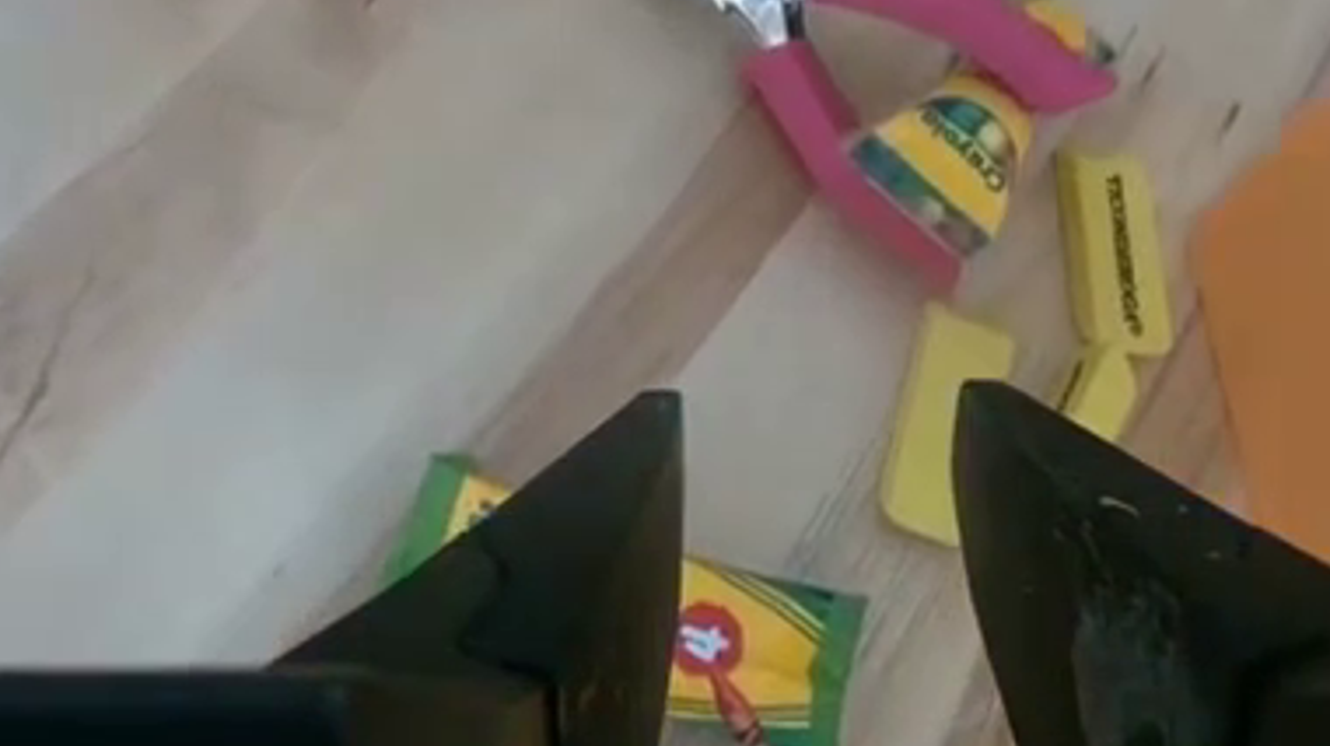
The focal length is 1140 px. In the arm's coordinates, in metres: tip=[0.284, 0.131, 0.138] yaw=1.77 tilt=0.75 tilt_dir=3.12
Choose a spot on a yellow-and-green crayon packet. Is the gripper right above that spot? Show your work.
Yellow-and-green crayon packet: pixel (771, 628)
Where the gripper would land: (637, 575)
Offset right in the picture ≈ 0.025 m
Offset up in the picture ≈ -0.012 m
Picture right, in the arm's axes = (cos(yaw), sin(yaw)) = (cos(1.77), sin(1.77)) = (-0.198, 0.980)
Picture up, in the arm's axes = (-sin(yaw), cos(yaw)) = (-0.980, -0.198)
Move = offset right * picture right + offset up * picture up = 0.025 * (-0.198, 0.980) + (-0.012) * (-0.980, -0.198) = (0.007, 0.027) m
New position = tip + move = (0.284, 0.131) + (0.007, 0.027) = (0.291, 0.158) m
Length of the move = sqrt(0.007^2 + 0.027^2) = 0.028 m
Lined up (within 0.02 m)? 0.028 >= 0.02, so no
